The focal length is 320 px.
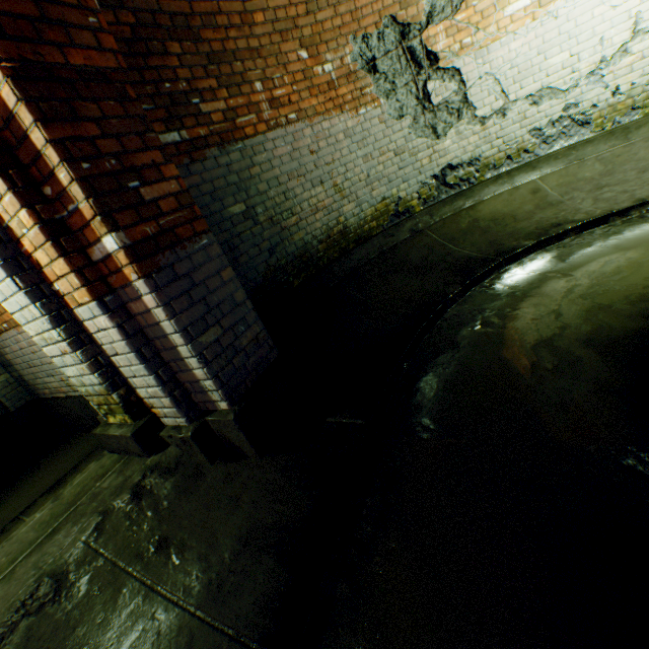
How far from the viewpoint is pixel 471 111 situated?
4.48m

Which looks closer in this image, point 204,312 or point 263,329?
point 204,312

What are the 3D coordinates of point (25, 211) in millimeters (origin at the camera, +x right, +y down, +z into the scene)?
(-1572, -595, 1708)

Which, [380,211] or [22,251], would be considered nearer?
[22,251]

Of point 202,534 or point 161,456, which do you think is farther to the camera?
point 161,456

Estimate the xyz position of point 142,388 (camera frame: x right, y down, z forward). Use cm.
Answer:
(-127, 45, 227)

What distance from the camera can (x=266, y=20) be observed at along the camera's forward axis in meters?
3.40

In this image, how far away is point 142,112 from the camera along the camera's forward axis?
2021mm

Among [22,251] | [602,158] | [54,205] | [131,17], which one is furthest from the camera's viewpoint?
[602,158]

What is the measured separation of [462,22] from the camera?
407 centimetres

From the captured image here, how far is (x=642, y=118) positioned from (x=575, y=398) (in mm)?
4607

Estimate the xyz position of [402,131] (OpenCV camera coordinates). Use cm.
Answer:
(107, -266, 446)

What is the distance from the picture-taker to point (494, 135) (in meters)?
4.60

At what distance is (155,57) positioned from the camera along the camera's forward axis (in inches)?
108

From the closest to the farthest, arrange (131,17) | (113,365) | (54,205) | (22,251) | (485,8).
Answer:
(54,205)
(22,251)
(113,365)
(131,17)
(485,8)

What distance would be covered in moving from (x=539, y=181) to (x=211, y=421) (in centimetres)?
520

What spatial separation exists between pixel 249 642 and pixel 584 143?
6.19m

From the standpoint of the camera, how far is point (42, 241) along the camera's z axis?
1.80m

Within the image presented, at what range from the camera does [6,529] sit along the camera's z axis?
295 centimetres

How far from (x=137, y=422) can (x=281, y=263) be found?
219 centimetres

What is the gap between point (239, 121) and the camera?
11.1 ft

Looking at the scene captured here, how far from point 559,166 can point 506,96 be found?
1221mm

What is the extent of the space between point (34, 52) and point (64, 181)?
578 millimetres
